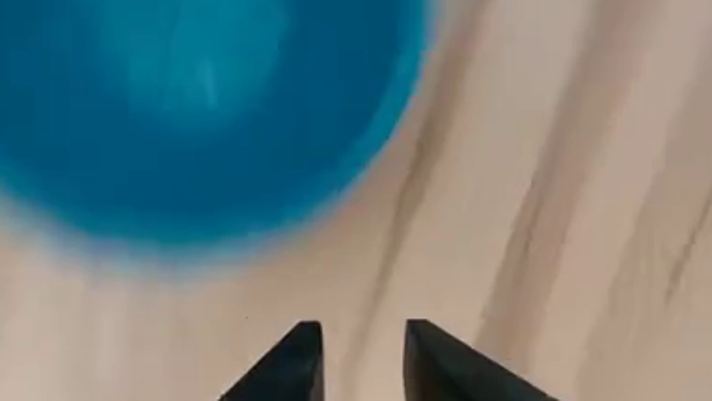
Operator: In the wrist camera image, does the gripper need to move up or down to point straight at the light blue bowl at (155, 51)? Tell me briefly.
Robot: Should be up.
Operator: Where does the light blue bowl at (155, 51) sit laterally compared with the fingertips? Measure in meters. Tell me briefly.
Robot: 0.069 m to the left, approximately.
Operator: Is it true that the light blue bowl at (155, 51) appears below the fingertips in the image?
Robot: No.
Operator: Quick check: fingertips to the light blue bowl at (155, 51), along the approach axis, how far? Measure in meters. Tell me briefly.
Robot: Looks like 0.138 m.
